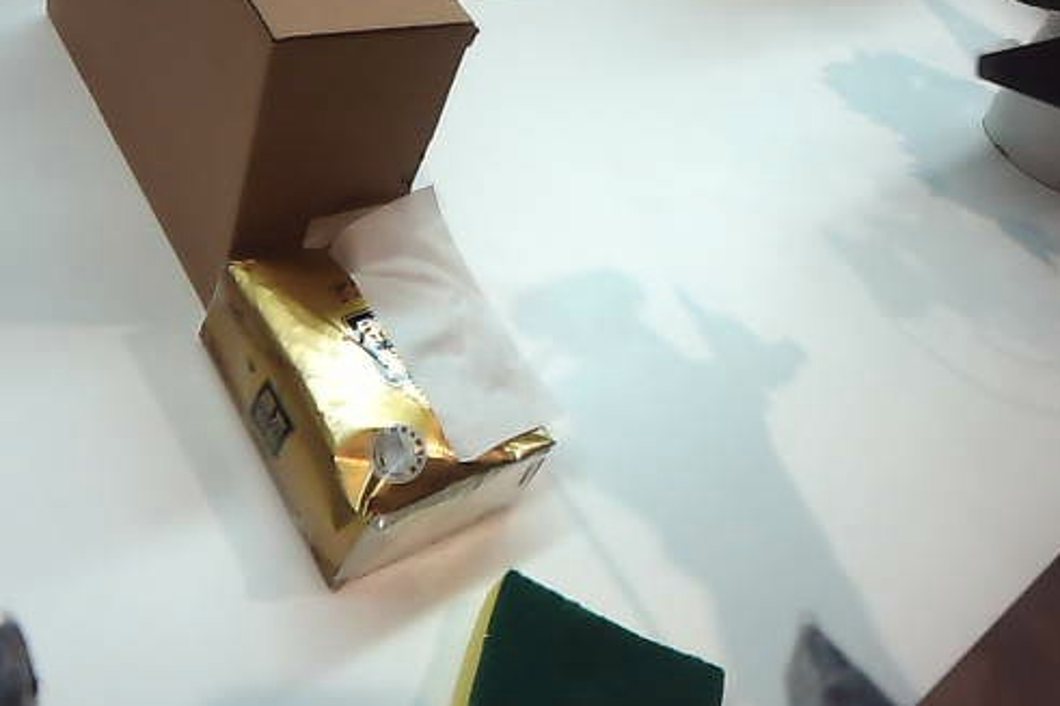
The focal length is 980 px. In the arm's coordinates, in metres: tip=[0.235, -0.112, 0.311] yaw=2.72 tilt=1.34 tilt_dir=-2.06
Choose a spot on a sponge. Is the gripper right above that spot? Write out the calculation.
Sponge: pixel (566, 698)
Going straight down, the gripper lands: below the image
Error right in the image ~ 0.118 m
Error up in the image ~ 0.123 m
Image right, in the arm's axes = (cos(yaw), sin(yaw)) = (cos(2.72), sin(2.72)) = (-0.912, 0.409)
Image up, in the arm's axes = (-sin(yaw), cos(yaw)) = (-0.409, -0.912)
Move = error right * image right + error up * image up = 0.118 * (-0.912, 0.409) + 0.123 * (-0.409, -0.912) = (-0.158, -0.064) m
Goal = tip + move = (0.235, -0.112) + (-0.158, -0.064) = (0.077, -0.176) m
Distance to move = sqrt((-0.158)**2 + (-0.064)**2) = 0.170 m
Lined up (within 0.02 m)? 0.170 >= 0.02, so no
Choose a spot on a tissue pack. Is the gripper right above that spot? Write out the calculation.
Tissue pack: pixel (365, 469)
Going straight down, the gripper lands: below the image
Error right in the image ~ 0.023 m
Error up in the image ~ 0.183 m
Image right, in the arm's axes = (cos(yaw), sin(yaw)) = (cos(2.72), sin(2.72)) = (-0.912, 0.409)
Image up, in the arm's axes = (-sin(yaw), cos(yaw)) = (-0.409, -0.912)
Move = error right * image right + error up * image up = 0.023 * (-0.912, 0.409) + 0.183 * (-0.409, -0.912) = (-0.096, -0.157) m
Goal = tip + move = (0.235, -0.112) + (-0.096, -0.157) = (0.139, -0.269) m
Distance to move = sqrt((-0.096)**2 + (-0.157)**2) = 0.184 m
Lined up (within 0.02 m)? 0.184 >= 0.02, so no
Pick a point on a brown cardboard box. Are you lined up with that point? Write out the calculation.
Brown cardboard box: pixel (264, 44)
Going straight down, the gripper lands: below the image
Error right in the image ~ -0.050 m
Error up in the image ~ 0.269 m
Image right, in the arm's axes = (cos(yaw), sin(yaw)) = (cos(2.72), sin(2.72)) = (-0.912, 0.409)
Image up, in the arm's axes = (-sin(yaw), cos(yaw)) = (-0.409, -0.912)
Move = error right * image right + error up * image up = -0.050 * (-0.912, 0.409) + 0.269 * (-0.409, -0.912) = (-0.064, -0.266) m
Goal = tip + move = (0.235, -0.112) + (-0.064, -0.266) = (0.171, -0.378) m
Distance to move = sqrt((-0.064)**2 + (-0.266)**2) = 0.274 m
Lined up (within 0.02 m)? 0.274 >= 0.02, so no
